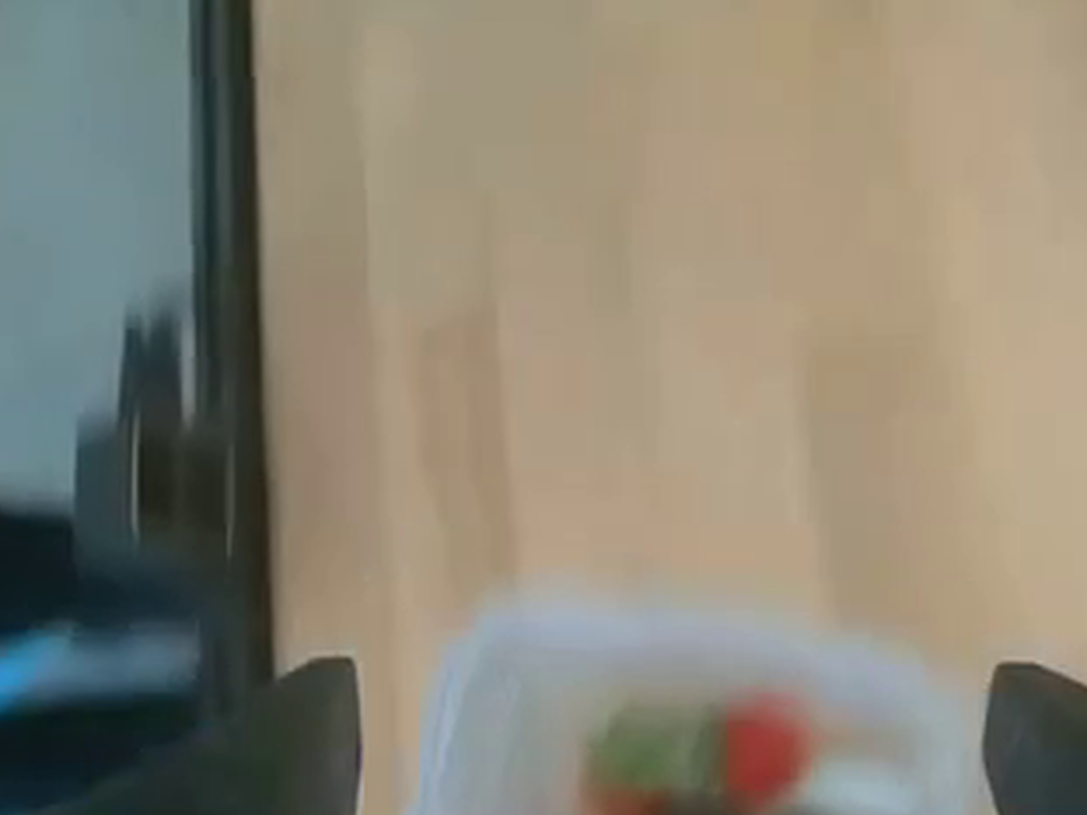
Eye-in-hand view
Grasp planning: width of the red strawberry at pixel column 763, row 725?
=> 2.4 cm
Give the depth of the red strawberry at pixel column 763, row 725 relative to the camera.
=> 31.4 cm
